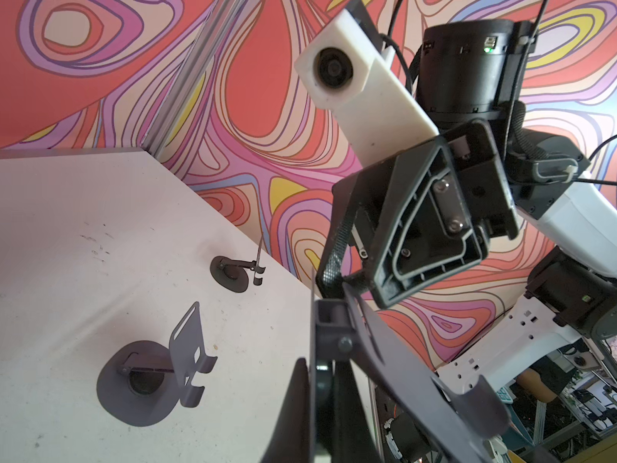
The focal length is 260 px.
The z-distance from the camera to the spot at x=539, y=115 is 56.0cm.
From where the picture was taken, the spot at x=309, y=108 is about 61.5cm away.
The camera's distance to the spot at x=249, y=230 comes out to 72.4cm.
The z-distance from the camera to the spot at x=577, y=225 is 27.3cm.
